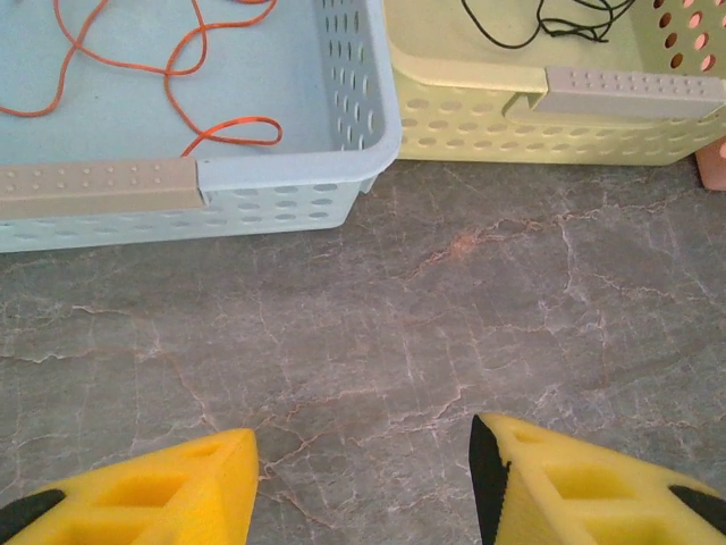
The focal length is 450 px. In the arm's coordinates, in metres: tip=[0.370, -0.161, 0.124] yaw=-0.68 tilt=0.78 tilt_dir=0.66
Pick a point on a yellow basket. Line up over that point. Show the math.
Yellow basket: pixel (636, 99)
Going straight down, the gripper lands at: (312, 425)
Error right in the picture ~ 0.114 m
Error up in the picture ~ 0.119 m
Picture right, in the arm's axes = (cos(yaw), sin(yaw)) = (cos(-0.68), sin(-0.68)) = (0.778, -0.629)
Picture up, in the arm's axes = (-sin(yaw), cos(yaw)) = (0.629, 0.778)
Move = error right * picture right + error up * picture up = 0.114 * (0.778, -0.629) + 0.119 * (0.629, 0.778) = (0.164, 0.021) m
Target = tip + move = (0.370, -0.161) + (0.164, 0.021) = (0.534, -0.140) m
Distance to move = sqrt(0.164**2 + 0.021**2) = 0.165 m
Lined up already (within 0.02 m)? 0.165 >= 0.02, so no
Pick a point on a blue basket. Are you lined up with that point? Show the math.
Blue basket: pixel (311, 67)
Going straight down, the gripper lands at: (312, 425)
Error right in the picture ~ -0.006 m
Error up in the picture ~ 0.184 m
Picture right, in the arm's axes = (cos(yaw), sin(yaw)) = (cos(-0.68), sin(-0.68)) = (0.778, -0.629)
Picture up, in the arm's axes = (-sin(yaw), cos(yaw)) = (0.629, 0.778)
Move = error right * picture right + error up * picture up = -0.006 * (0.778, -0.629) + 0.184 * (0.629, 0.778) = (0.111, 0.147) m
Target = tip + move = (0.370, -0.161) + (0.111, 0.147) = (0.481, -0.014) m
Distance to move = sqrt(0.111**2 + 0.147**2) = 0.184 m
Lined up (within 0.02 m)? 0.184 >= 0.02, so no
